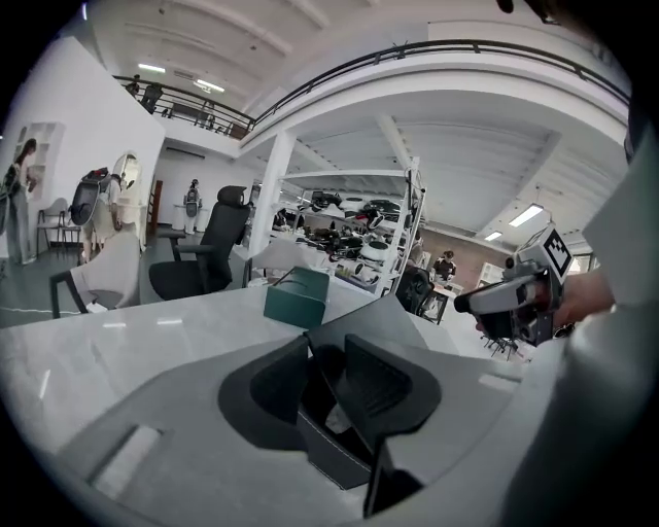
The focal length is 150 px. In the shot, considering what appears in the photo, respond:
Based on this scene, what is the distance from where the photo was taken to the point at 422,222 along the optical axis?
5.259m

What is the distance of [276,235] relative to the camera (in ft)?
7.404

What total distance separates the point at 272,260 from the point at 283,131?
2.224 m

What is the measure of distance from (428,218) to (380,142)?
4.223m

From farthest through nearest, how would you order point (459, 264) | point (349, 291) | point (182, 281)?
point (459, 264) > point (182, 281) > point (349, 291)

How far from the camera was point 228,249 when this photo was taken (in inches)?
40.18

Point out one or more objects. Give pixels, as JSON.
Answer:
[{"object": "railed mezzanine", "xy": [432, 46]}]

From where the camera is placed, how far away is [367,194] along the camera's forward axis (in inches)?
75.24

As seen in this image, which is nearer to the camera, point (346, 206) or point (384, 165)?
point (346, 206)

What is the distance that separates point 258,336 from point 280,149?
2700 millimetres

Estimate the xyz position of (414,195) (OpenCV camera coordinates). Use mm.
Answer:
(881, -660, 1394)

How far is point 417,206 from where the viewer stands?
1.522m

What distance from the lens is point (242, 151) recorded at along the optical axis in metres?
3.210

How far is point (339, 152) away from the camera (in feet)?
9.505

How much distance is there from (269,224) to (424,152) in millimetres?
2803

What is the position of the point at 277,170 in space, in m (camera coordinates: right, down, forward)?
(-0.789, -1.417, 2.196)

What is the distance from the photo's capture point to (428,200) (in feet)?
12.293

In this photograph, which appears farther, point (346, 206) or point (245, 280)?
point (346, 206)
